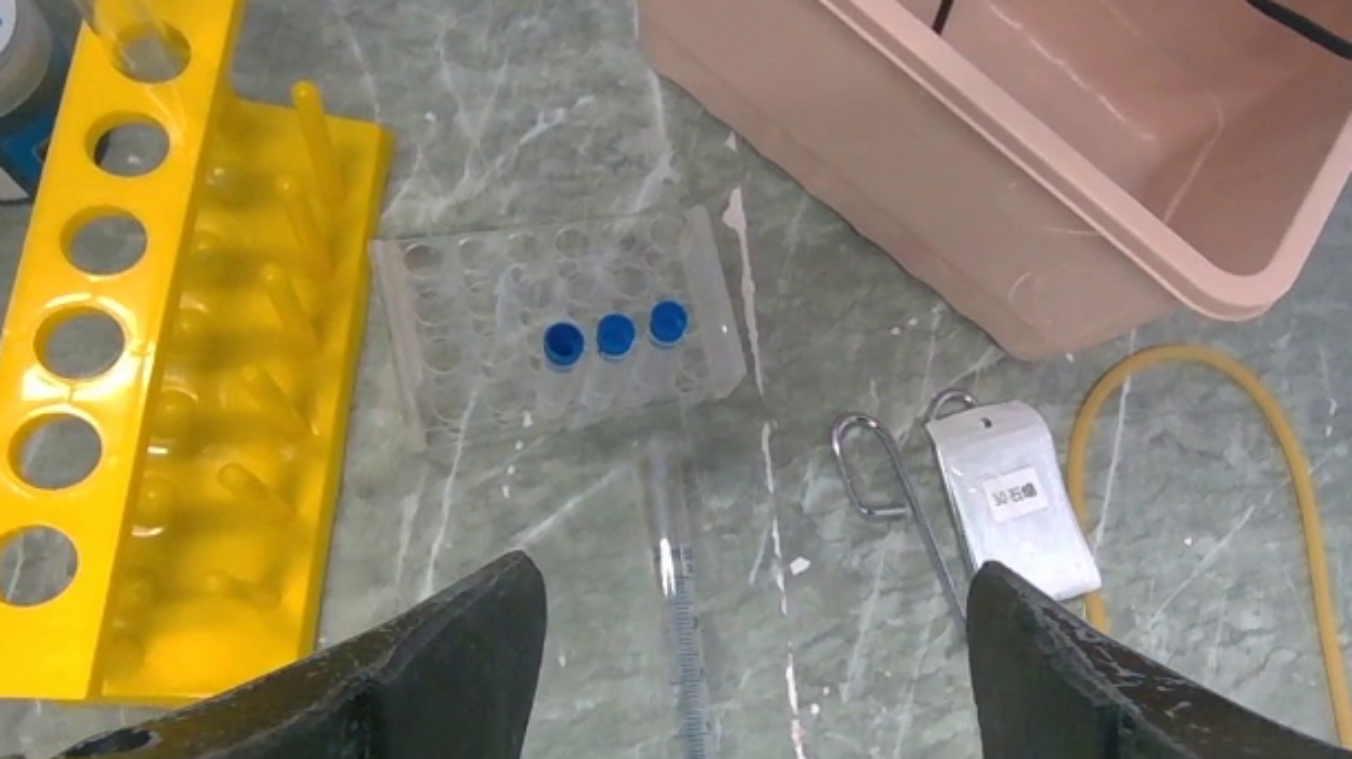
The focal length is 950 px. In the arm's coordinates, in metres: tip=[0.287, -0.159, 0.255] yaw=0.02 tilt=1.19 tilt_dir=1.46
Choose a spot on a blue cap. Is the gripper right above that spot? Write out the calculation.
Blue cap: pixel (668, 324)
Where the gripper would land: (585, 668)
Error right in the picture ≈ 0.011 m
Error up in the picture ≈ 0.111 m
Picture right, in the arm's axes = (cos(yaw), sin(yaw)) = (cos(0.02), sin(0.02)) = (1.000, 0.020)
Picture up, in the arm's axes = (-sin(yaw), cos(yaw)) = (-0.020, 1.000)
Move = error right · picture right + error up · picture up = 0.011 · (1.000, 0.020) + 0.111 · (-0.020, 1.000) = (0.009, 0.111) m
Goal = tip + move = (0.287, -0.159) + (0.009, 0.111) = (0.296, -0.048) m
Distance to move = √(0.009² + 0.111²) = 0.111 m
Lined up (within 0.02 m)? 0.111 ≥ 0.02, so no
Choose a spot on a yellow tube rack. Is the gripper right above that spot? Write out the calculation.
Yellow tube rack: pixel (194, 522)
Where the gripper would land: (585, 668)
Error right in the picture ≈ -0.141 m
Error up in the picture ≈ 0.045 m
Picture right, in the arm's axes = (cos(yaw), sin(yaw)) = (cos(0.02), sin(0.02)) = (1.000, 0.020)
Picture up, in the arm's axes = (-sin(yaw), cos(yaw)) = (-0.020, 1.000)
Move = error right · picture right + error up · picture up = -0.141 · (1.000, 0.020) + 0.045 · (-0.020, 1.000) = (-0.142, 0.042) m
Goal = tip + move = (0.287, -0.159) + (-0.142, 0.042) = (0.145, -0.117) m
Distance to move = √((-0.142)² + 0.042²) = 0.148 m
Lined up (within 0.02 m)? 0.148 ≥ 0.02, so no
